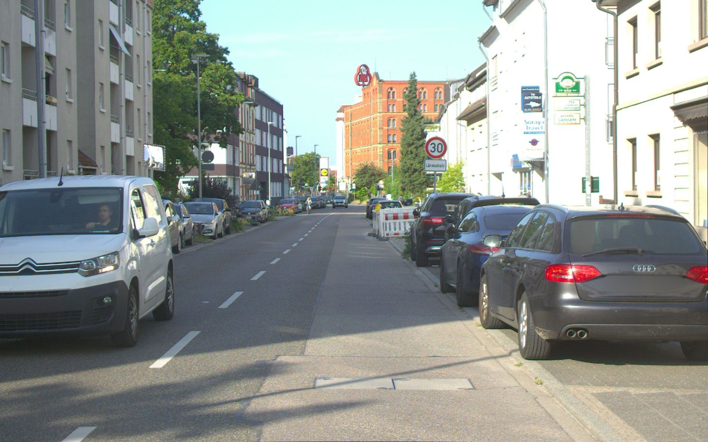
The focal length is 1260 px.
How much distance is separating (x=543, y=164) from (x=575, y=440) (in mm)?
41864

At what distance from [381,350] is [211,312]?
4317mm

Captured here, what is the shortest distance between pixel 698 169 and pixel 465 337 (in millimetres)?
15786

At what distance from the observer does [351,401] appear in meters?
9.35

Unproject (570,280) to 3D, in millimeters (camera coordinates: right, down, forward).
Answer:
(1874, 548, 10811)

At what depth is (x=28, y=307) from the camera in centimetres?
1239

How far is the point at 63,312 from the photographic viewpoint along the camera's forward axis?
1255 cm

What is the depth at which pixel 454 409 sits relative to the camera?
902cm

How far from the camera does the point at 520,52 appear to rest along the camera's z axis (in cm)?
5539

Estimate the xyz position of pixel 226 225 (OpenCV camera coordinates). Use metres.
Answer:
(-4.83, 0.36, 48.75)

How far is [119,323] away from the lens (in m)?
12.6

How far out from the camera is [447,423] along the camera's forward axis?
8.43 meters

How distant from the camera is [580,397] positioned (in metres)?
9.50

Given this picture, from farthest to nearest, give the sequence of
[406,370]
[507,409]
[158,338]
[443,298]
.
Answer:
[443,298] > [158,338] > [406,370] > [507,409]

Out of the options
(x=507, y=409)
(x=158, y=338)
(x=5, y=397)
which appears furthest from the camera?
(x=158, y=338)

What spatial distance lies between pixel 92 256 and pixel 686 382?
5857mm

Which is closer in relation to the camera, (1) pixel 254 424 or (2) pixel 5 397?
(1) pixel 254 424

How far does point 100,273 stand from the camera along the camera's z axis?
12.6 m

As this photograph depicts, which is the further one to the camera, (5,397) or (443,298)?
(443,298)

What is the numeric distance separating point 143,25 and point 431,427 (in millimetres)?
57534

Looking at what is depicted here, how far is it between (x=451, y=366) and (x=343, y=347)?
1.65 meters

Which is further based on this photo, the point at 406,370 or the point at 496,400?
the point at 406,370

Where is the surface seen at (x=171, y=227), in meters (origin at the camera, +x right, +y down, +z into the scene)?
(-1.99, 0.12, 13.97)
